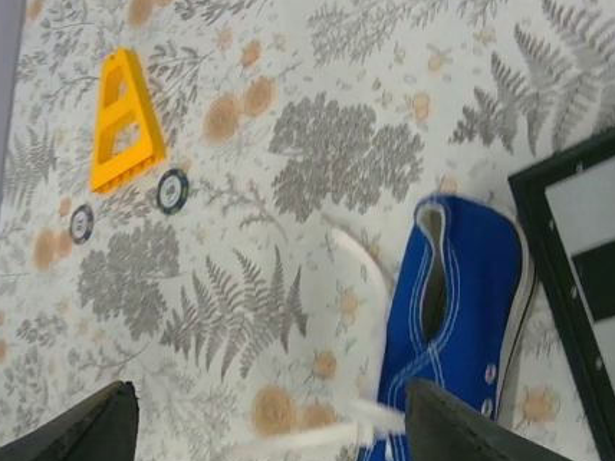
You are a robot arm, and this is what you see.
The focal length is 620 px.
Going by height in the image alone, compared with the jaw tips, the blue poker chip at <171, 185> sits higher.
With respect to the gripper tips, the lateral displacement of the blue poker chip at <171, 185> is 8.6 cm left.
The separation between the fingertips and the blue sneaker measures 16.9 cm.
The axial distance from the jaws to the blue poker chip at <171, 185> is 34.3 cm.
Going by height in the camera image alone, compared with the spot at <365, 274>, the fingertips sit lower.
